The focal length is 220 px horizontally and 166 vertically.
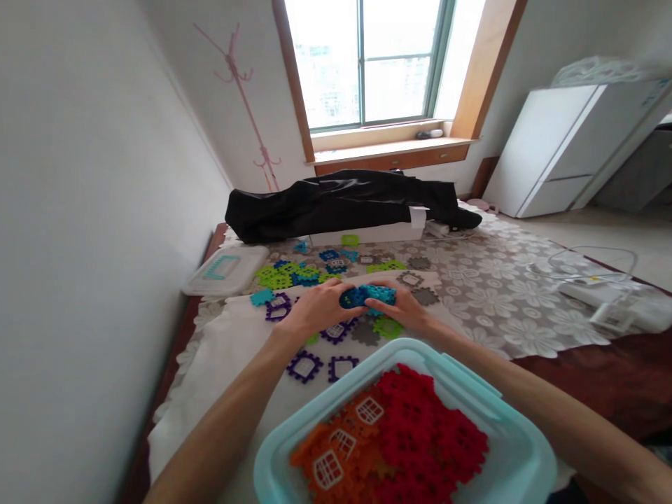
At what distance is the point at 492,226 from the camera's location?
750 mm

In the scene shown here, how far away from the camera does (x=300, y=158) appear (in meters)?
1.659

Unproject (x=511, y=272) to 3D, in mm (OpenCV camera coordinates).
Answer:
(434, 66, 557)

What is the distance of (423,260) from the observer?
61.2 cm

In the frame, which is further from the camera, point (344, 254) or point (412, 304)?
point (344, 254)

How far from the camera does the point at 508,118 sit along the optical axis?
188.5cm

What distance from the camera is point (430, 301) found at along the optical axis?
49.5 centimetres

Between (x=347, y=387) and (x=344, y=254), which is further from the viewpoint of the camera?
(x=344, y=254)

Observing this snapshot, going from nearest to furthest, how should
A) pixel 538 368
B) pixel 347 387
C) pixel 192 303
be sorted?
pixel 347 387, pixel 538 368, pixel 192 303

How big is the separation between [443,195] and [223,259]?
27.63 inches

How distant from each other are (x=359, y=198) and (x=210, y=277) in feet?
1.660

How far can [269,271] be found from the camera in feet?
2.044

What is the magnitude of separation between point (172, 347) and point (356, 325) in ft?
1.279

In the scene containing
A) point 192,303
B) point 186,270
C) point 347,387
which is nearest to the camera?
point 347,387

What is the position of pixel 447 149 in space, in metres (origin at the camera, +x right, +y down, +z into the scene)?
(1.004, -1.225, 1.986)

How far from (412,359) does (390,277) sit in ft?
0.847

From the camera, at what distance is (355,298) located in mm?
431

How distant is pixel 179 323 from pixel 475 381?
0.575 metres

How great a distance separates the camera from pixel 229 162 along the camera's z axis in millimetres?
1425

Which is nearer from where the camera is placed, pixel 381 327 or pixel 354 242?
pixel 381 327

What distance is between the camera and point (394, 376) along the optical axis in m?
0.341

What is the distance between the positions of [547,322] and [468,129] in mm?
2413

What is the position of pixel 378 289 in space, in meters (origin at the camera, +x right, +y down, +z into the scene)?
(0.082, 0.096, 0.431)
